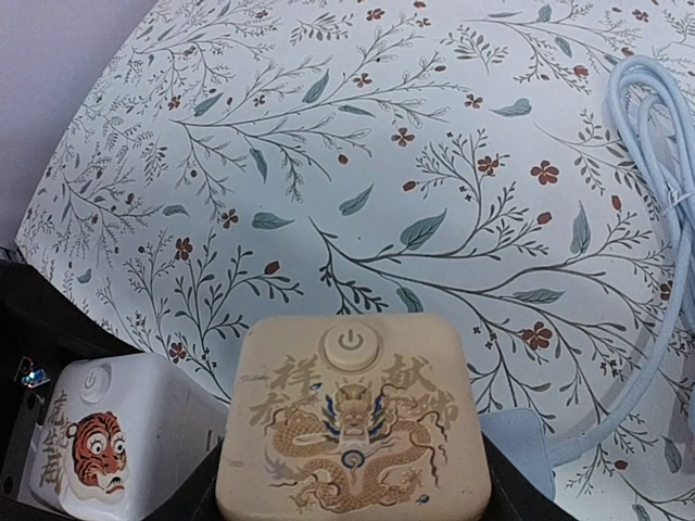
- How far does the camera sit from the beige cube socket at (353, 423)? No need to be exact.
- around 7 cm
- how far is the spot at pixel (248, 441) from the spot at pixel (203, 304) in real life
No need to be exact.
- around 19 cm
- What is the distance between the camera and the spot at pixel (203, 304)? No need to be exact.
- around 24 cm
